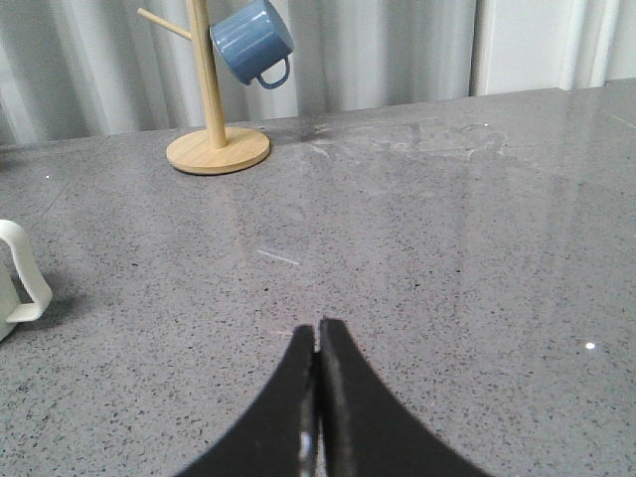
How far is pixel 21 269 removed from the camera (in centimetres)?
32.1

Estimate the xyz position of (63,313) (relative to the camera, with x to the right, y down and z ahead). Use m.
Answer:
(-0.190, 0.063, 0.361)

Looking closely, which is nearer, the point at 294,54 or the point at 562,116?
the point at 562,116

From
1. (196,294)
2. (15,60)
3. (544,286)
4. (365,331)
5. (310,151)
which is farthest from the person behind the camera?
(15,60)

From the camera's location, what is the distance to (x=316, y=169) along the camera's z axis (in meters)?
0.550

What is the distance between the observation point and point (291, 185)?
0.519 metres

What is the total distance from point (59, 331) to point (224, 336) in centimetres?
12.1

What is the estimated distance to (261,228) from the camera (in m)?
0.446

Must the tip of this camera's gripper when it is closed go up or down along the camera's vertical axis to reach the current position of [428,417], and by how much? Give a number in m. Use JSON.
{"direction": "down", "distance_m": 0.068}

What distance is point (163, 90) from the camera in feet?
2.339

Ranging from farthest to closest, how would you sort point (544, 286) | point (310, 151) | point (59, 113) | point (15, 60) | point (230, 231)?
point (59, 113) > point (15, 60) > point (310, 151) > point (230, 231) > point (544, 286)

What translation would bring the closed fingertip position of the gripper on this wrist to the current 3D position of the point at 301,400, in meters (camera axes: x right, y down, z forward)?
(-0.004, -0.003, -0.037)

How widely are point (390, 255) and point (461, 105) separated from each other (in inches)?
15.90

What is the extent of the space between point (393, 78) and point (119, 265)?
0.495 meters

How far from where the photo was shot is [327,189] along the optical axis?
0.505m

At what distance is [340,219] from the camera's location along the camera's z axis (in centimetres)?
44.9

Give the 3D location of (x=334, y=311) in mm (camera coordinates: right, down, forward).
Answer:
(9, 58, 336)

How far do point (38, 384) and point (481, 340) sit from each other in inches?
10.82

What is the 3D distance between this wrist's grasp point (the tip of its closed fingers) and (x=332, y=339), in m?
0.017

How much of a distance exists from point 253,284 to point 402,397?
149 mm

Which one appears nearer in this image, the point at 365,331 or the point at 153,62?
the point at 365,331

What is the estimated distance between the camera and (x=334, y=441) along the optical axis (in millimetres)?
83

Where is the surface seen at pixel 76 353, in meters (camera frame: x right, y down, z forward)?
(-0.162, 0.082, 0.323)

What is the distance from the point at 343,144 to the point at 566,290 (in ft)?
1.124

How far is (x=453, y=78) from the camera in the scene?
738 mm

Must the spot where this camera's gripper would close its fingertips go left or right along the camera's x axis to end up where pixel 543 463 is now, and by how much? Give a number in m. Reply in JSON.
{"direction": "right", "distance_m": 0.104}

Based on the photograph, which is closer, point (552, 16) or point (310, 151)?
point (310, 151)
